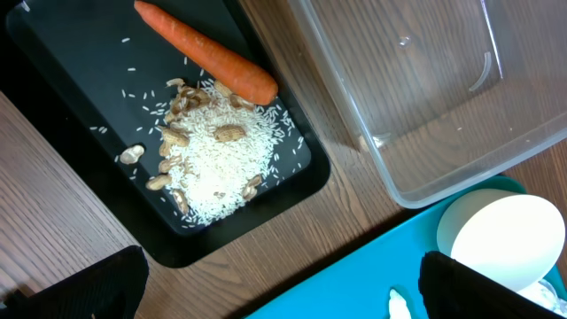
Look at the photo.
You point straight at the teal tray at <345, 292> after moving 73 millimeters to the right and 223 millimeters down.
The left/right displacement of the black tray at <66, 54> relative to the tool tip is 188 millimeters to the left.
The approach depth from the fingertips to the carrot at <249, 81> is about 172 millimeters.
Along the gripper's pointing direction, the black tray at <66, 54> lies ahead of the fingertips by 188 millimeters.
To be level with the white bowl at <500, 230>, the gripper must still advance 155 millimeters.
With respect to the fingers, the carrot is located on the left.
